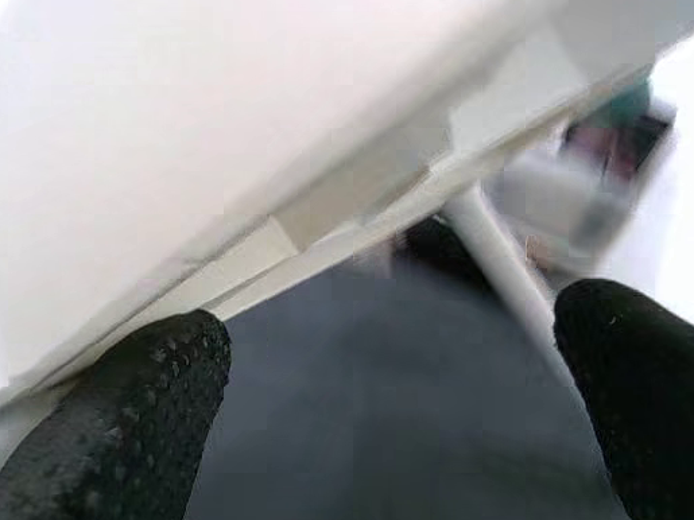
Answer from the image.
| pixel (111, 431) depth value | 61 millimeters. |
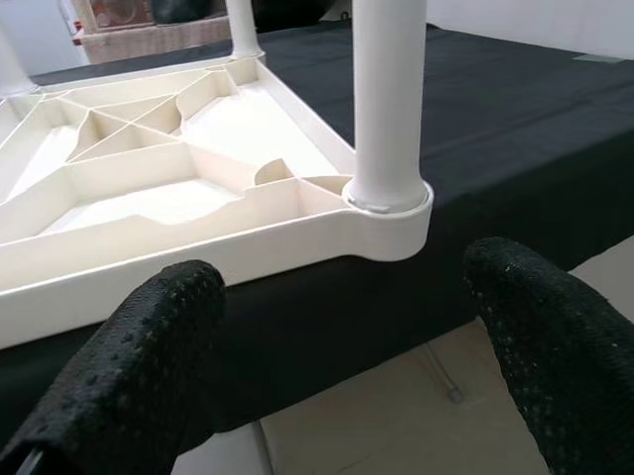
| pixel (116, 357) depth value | 62 millimeters. |
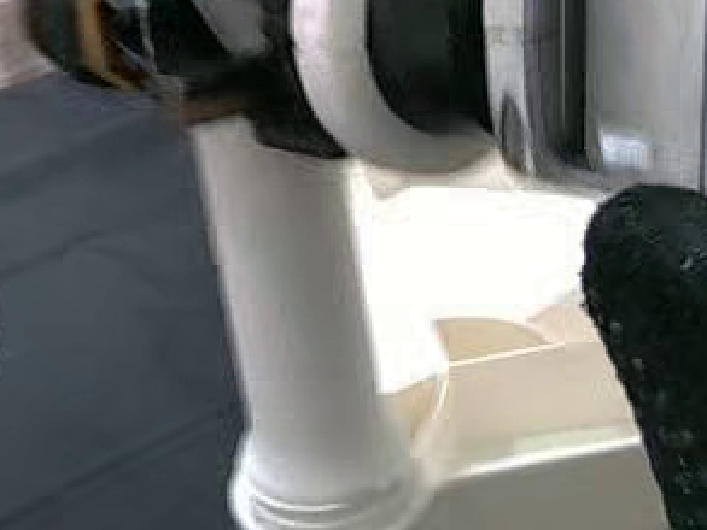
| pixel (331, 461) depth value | 256 millimeters. |
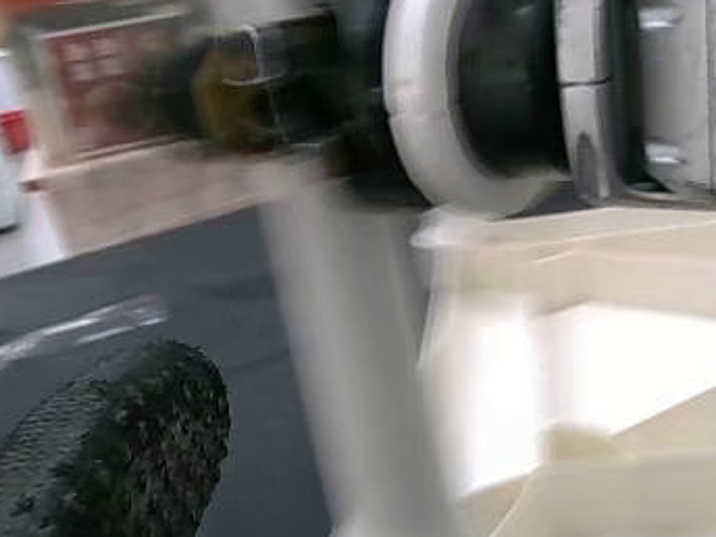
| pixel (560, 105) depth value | 167 millimeters. |
